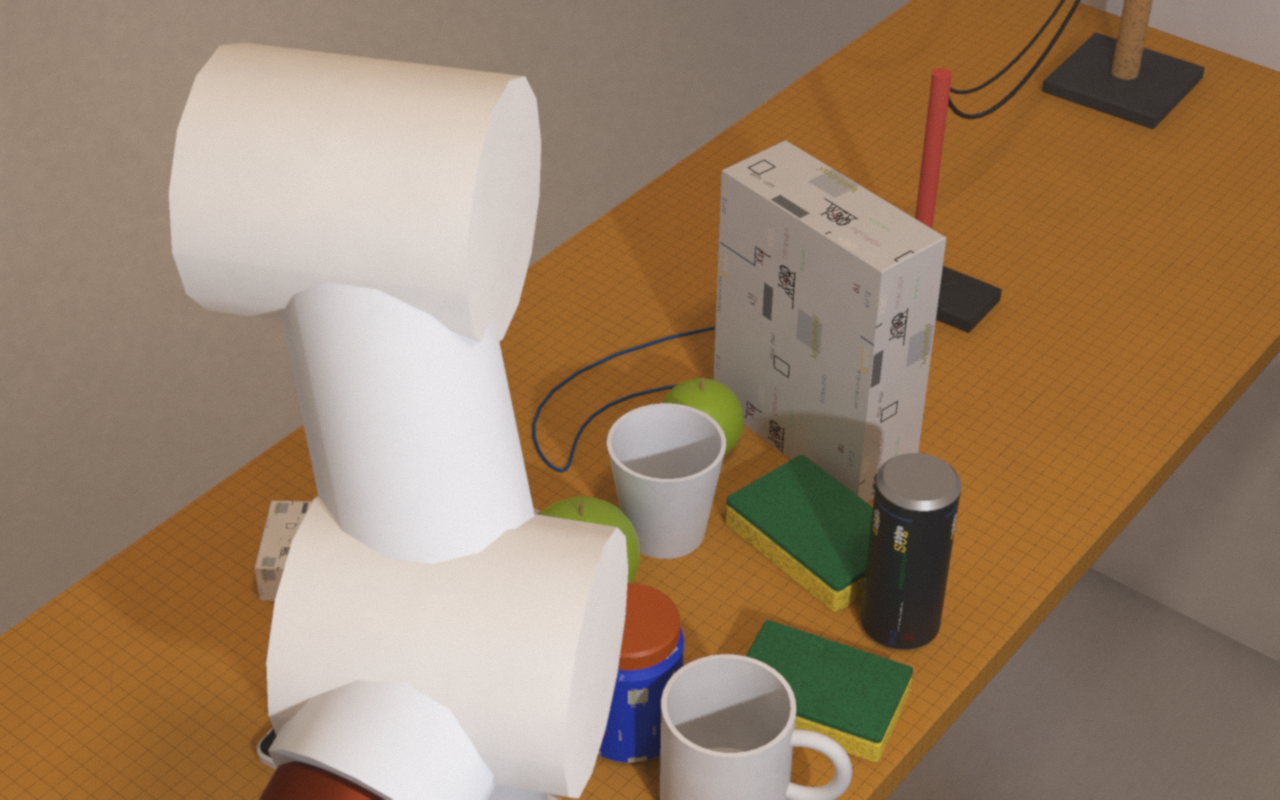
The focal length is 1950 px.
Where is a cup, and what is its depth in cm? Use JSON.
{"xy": [666, 454], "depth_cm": 136.3}
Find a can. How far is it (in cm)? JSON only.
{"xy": [909, 550], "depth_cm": 121.8}
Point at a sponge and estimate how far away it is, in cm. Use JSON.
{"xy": [807, 528], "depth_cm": 133.2}
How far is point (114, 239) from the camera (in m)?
2.86
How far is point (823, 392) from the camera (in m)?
1.36
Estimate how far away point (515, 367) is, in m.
1.51
